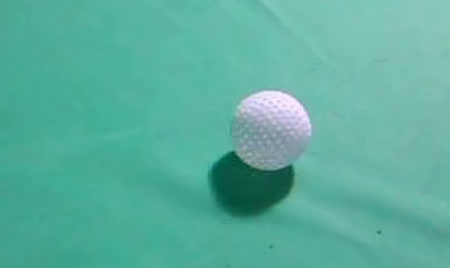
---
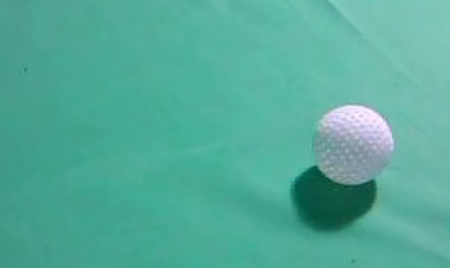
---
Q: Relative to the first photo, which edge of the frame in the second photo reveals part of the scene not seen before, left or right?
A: left
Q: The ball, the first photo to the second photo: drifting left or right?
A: right
